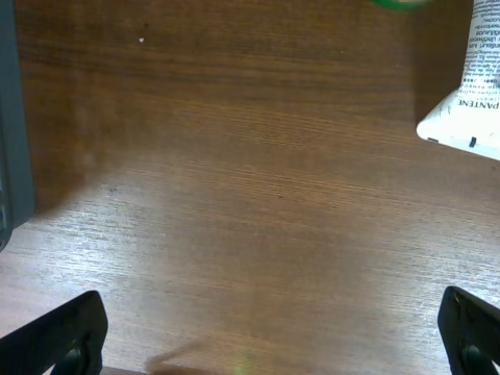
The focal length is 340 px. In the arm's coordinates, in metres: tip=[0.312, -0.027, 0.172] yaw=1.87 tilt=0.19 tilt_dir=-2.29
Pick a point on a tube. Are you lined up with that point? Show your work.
Tube: at (483, 121)
Where the gripper would land: (296, 163)
Gap right in the image: about 0.115 m
Gap up in the image: about 0.040 m
Image right, in the arm's axes = (cos(yaw), sin(yaw)) = (cos(1.87), sin(1.87)) = (-0.295, 0.956)
Image up, in the arm's axes = (-sin(yaw), cos(yaw)) = (-0.956, -0.295)
Move = gap right * image right + gap up * image up = 0.115 * (-0.295, 0.956) + 0.040 * (-0.956, -0.295) = (-0.072, 0.098) m
New position = tip + move = (0.312, -0.027) + (-0.072, 0.098) = (0.240, 0.071) m
Length of the move = sqrt((-0.072)^2 + 0.098^2) = 0.122 m
Lined up (within 0.02 m)? 0.122 >= 0.02, so no
